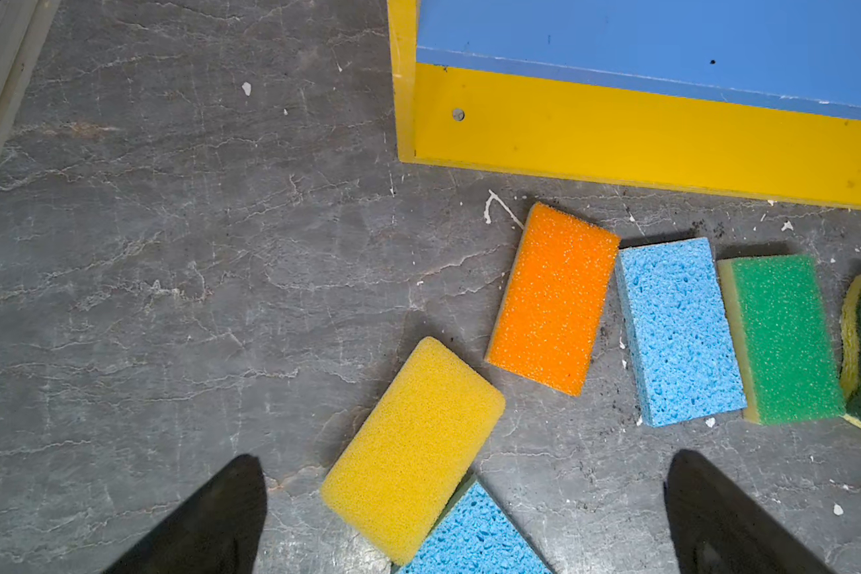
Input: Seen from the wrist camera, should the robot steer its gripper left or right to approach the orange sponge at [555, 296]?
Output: Right.
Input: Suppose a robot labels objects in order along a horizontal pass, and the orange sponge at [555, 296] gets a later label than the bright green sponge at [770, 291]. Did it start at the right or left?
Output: Right.
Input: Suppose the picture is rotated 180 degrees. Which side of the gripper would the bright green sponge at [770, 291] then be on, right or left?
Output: Left.
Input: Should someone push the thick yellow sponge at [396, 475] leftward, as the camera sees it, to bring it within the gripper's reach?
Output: No.
